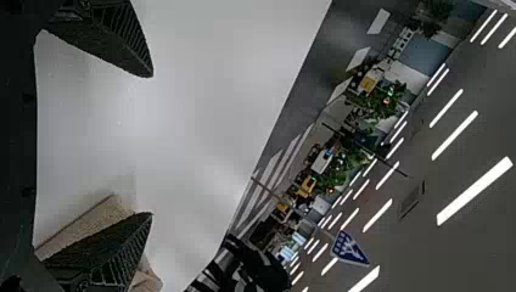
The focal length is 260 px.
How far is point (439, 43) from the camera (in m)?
7.747
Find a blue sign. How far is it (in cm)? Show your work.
Position in the image: (349, 250)
Edge pixels: (336, 239), (362, 265)
Size in the image = √((362 − 336)² + (265 − 239)²) = 37 px
Actual size ≈ 43.9 cm
Depth = focal length × actual size ÷ size in the image = 260 × 43.9 ÷ 37 = 308.5 cm
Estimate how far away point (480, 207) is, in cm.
317.1
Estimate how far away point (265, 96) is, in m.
0.472
